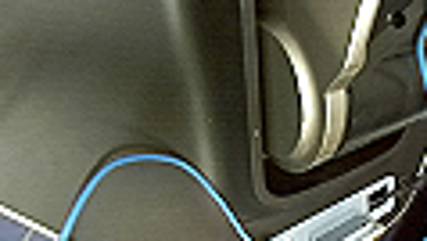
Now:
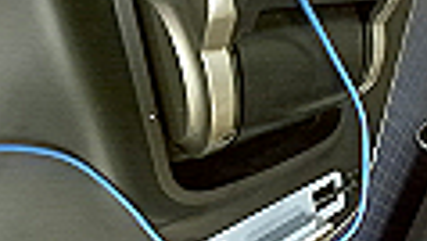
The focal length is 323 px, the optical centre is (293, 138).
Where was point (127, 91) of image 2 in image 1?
[239, 109]
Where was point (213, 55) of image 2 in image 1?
[334, 95]
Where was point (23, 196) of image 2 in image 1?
[146, 195]
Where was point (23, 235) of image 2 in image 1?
[144, 228]
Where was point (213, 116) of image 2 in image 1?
[324, 145]
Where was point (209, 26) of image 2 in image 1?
[341, 72]
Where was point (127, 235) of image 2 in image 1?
[218, 229]
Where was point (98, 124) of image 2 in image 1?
[207, 134]
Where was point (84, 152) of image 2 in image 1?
[196, 160]
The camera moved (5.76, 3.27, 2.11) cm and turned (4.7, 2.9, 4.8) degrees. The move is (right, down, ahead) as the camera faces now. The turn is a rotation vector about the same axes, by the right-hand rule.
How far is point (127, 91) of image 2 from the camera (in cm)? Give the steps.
Same point in image 1: (239, 109)
Lens distortion: small
Without the rotation = (239, 109) rotated by (-4.7, -2.9, -4.8) degrees = (221, 141)
Disparity in x = 221 - 127 = 94 px
Pixels from centre = 221 - 293 = -72 px
Depth = (focal length * move right - pixels from centre * move ahead) / disparity = (323 * 5.76 - (-72) * 2.11) / 94 = (1860.48 - (-151.92)) / 94 = 2012.4 / 94 = 21.4 cm
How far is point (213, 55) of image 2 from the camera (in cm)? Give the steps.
Same point in image 1: (334, 95)
Lens distortion: small
Without the rotation = (334, 95) rotated by (-4.7, -2.9, -4.8) degrees = (315, 119)
Disparity in x = 315 - 213 = 102 px
Pixels from centre = 315 - 293 = 22 px
Depth = (focal length * move right - pixels from centre * move ahead) / disparity = (323 * 5.76 - 22 * 2.11) / 102 = (1860.48 - 46.42) / 102 = 1814.06 / 102 = 17.8 cm
